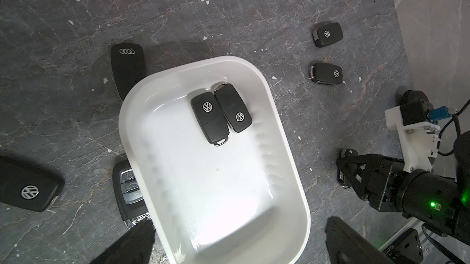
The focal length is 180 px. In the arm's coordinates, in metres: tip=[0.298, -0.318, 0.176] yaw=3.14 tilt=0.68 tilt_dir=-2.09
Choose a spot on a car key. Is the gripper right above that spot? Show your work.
Car key: at (233, 107)
Spot straight below the gripper: (196, 182)
Gap right in the picture: about 0.046 m
Gap up in the picture: about 0.094 m
Picture right, in the arm's axes = (cos(yaw), sin(yaw)) = (cos(3.14), sin(3.14)) = (-1.000, 0.002)
Picture up, in the arm's axes = (-sin(yaw), cos(yaw)) = (-0.002, -1.000)
Move = gap right * picture right + gap up * picture up = 0.046 * (-1.000, 0.002) + 0.094 * (-0.002, -1.000) = (-0.046, -0.094) m
Target = tip + move = (0.298, -0.318) + (-0.046, -0.094) = (0.252, -0.412) m
Distance to move = sqrt((-0.046)^2 + (-0.094)^2) = 0.105 m
Lined up (within 0.02 m)? 0.105 >= 0.02, so no
